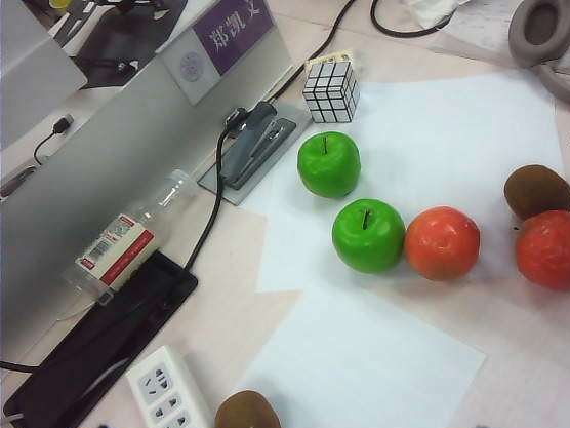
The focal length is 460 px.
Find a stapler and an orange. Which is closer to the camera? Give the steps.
Stapler: pixel (255, 143), depth: about 65.4 cm
Orange: pixel (443, 243), depth: about 45.1 cm
Comparison: 45.1 < 65.4
Closer to the camera: orange
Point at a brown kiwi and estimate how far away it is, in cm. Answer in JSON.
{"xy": [537, 190], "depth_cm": 48.0}
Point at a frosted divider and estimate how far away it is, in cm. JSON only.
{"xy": [114, 163], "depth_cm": 60.0}
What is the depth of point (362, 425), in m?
0.456
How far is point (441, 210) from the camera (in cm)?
47.0
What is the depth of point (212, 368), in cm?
53.0
